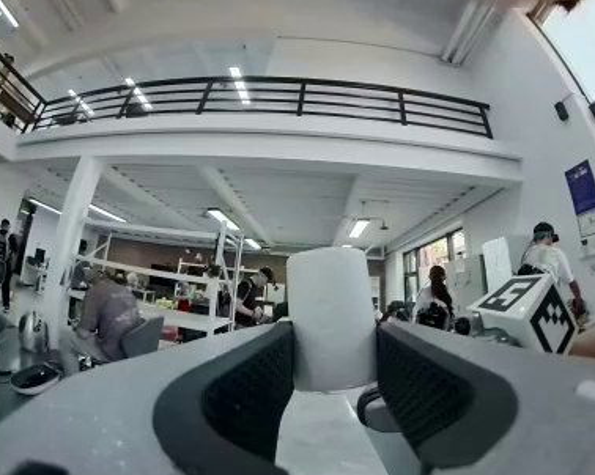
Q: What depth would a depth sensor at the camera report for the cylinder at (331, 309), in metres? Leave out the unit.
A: 0.11
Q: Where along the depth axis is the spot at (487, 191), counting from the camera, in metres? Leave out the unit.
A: 2.66
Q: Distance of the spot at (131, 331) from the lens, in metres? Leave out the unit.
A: 1.57
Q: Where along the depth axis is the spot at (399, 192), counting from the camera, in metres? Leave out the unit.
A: 3.44
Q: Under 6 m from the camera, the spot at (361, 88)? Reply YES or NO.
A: YES
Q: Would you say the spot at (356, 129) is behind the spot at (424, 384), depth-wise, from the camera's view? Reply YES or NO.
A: YES
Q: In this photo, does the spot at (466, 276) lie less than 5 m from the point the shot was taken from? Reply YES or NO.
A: YES
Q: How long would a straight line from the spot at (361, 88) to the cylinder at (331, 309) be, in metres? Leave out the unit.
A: 3.31
